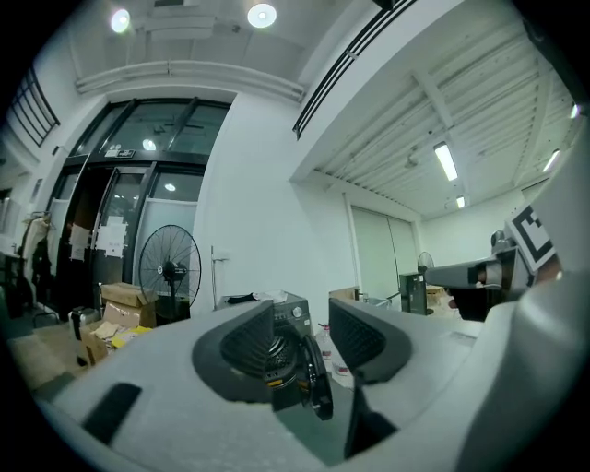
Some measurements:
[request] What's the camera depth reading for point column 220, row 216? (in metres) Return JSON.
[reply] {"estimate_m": 1.46}
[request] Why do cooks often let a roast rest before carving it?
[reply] Resting helps the meat hold on to its juices, so less runs out when it is cut.
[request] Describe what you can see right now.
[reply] Through a round fisheye view, I see my gripper's two dark fingers in front of a gray front-loading machine with a round door, in a white-walled room with a large standing fan, cardboard boxes, tall dark-framed glass doors and ceiling lights.
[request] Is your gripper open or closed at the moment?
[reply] It's open.
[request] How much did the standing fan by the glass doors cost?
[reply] I can't tell the fan's price from a photo.
